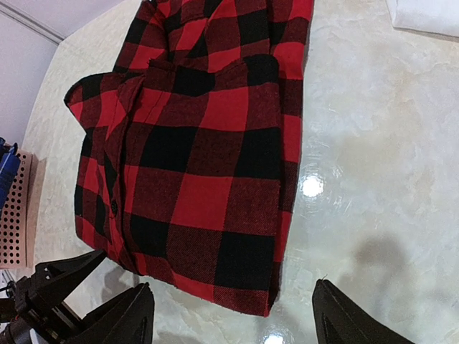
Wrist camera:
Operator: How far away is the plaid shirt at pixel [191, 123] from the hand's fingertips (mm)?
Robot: approximately 147 millimeters
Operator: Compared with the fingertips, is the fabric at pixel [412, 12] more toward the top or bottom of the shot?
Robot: top
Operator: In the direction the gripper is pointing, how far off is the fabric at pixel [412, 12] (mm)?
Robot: approximately 127 millimeters
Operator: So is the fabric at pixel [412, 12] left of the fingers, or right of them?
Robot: right
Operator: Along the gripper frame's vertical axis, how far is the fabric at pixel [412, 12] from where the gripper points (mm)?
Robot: 156 millimeters up
